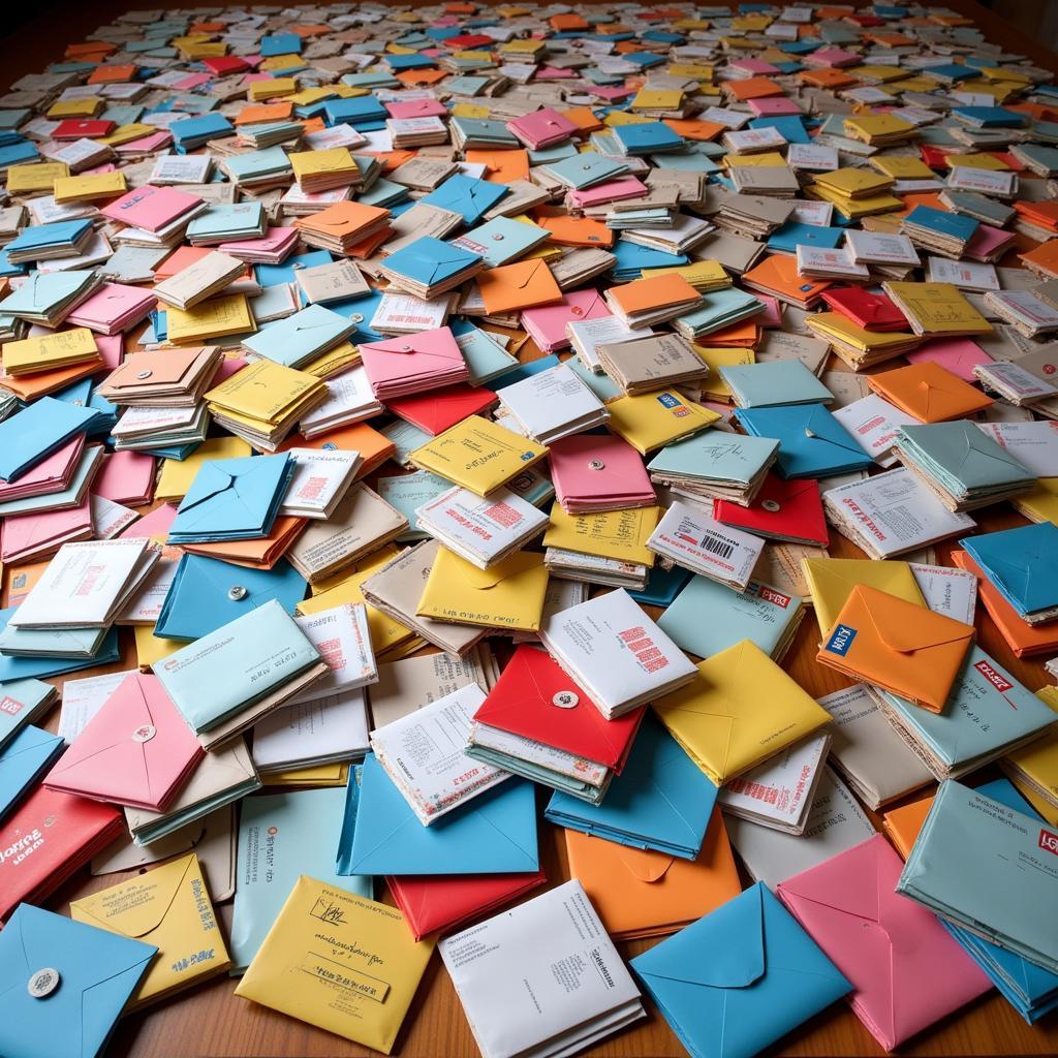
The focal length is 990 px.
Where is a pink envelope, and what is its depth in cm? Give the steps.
Location: (130, 750)
Edge pixels: (64, 792), (181, 716)
Size in pixels = √((181 - 64)² + (792 - 716)²) = 140 px
Real size ≈ 11.7 cm
Distance = focal length · real size / size in pixels = 990 · 11.7 / 140 = 82.7 cm
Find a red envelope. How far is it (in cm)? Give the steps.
Location: (550, 718)
Edge pixels: (497, 680), (628, 748)
Size in pixels = √((628 - 497)² + (748 - 680)²) = 148 px
Real size ≈ 12.5 cm
Distance = focal length · real size / size in pixels = 990 · 12.5 / 148 = 83.6 cm
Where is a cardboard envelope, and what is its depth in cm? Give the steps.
Location: (882, 941)
Edge pixels: (821, 864), (941, 1016)
Size in pixels = √((941 - 821)² + (1016 - 864)²) = 194 px
Real size ≈ 14.7 cm
Distance = focal length · real size / size in pixels = 990 · 14.7 / 194 = 75.0 cm
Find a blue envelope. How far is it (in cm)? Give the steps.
Location: (438, 842)
Edge pixels: (343, 828), (535, 834)
Size in pixels = √((535 - 343)² + (834 - 828)²) = 192 px
Real size ≈ 15.5 cm
Distance = focal length · real size / size in pixels = 990 · 15.5 / 192 = 79.9 cm
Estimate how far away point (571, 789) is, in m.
0.800
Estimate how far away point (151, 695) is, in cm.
87.3
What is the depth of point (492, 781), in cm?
81.8
